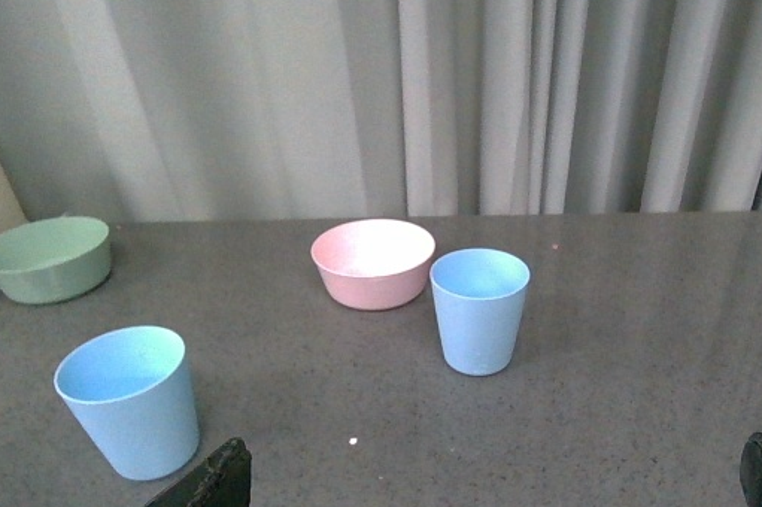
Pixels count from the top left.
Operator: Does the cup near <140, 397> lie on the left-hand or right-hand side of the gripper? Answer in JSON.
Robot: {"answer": "left"}
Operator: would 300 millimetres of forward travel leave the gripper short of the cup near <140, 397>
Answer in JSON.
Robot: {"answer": false}
